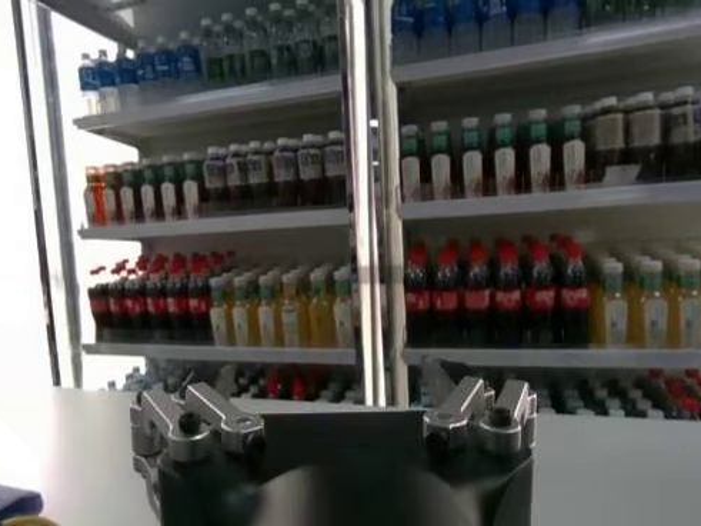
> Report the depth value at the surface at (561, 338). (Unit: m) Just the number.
1.123
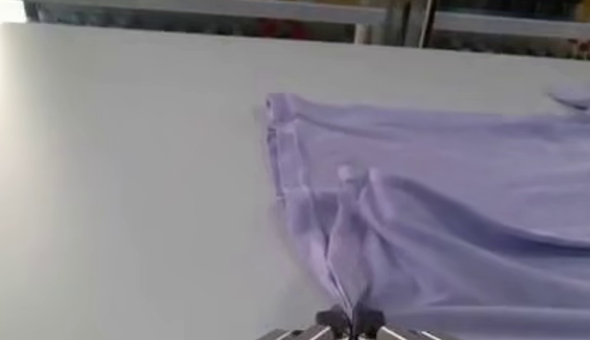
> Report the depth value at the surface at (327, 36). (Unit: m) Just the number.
1.304
